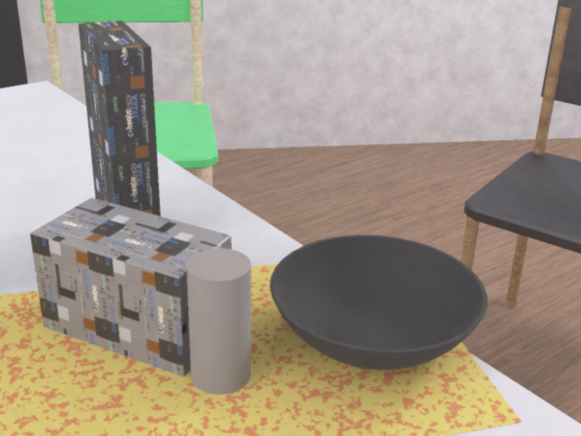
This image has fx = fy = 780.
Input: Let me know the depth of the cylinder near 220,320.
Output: 49.1 cm
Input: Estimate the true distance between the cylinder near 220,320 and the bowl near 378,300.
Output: 16.8 cm
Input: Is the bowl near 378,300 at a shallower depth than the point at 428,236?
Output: yes
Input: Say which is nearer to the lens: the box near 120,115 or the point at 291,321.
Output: the point at 291,321
